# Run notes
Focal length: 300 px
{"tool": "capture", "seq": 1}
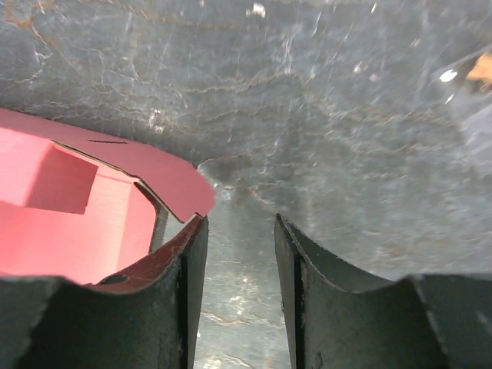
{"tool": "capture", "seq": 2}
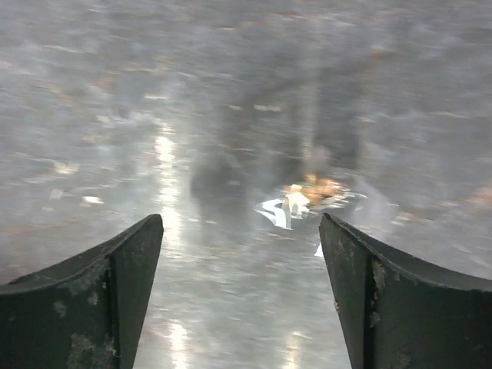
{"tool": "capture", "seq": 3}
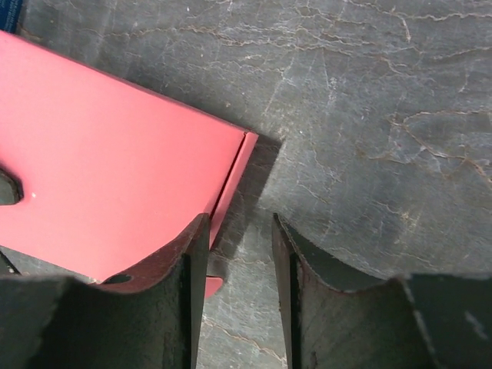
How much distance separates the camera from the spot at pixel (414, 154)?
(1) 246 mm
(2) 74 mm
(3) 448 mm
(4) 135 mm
4
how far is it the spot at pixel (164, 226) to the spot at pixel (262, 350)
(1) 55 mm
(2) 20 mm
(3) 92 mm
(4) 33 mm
3
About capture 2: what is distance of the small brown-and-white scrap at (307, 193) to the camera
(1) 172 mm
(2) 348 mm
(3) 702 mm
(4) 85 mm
1
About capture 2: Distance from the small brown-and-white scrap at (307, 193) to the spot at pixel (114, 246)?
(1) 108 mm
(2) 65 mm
1
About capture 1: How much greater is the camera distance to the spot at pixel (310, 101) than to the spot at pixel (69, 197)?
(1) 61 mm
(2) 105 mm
1
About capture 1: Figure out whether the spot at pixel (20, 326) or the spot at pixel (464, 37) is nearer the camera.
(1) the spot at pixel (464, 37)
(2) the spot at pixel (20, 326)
2
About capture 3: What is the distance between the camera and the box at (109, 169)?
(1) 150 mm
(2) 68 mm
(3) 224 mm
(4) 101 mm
1
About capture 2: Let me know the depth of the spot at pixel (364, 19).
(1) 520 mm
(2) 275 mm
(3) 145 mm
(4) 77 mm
3
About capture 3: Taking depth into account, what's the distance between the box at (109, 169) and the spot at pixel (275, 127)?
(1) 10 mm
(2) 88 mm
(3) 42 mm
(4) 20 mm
2
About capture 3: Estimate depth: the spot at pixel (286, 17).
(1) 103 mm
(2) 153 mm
2
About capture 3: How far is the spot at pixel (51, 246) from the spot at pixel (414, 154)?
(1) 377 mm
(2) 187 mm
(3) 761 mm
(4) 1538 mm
2
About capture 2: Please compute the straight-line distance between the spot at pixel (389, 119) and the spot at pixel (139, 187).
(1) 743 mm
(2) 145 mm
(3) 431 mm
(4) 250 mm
2
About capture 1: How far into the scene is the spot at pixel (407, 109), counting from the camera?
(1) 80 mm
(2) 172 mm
2
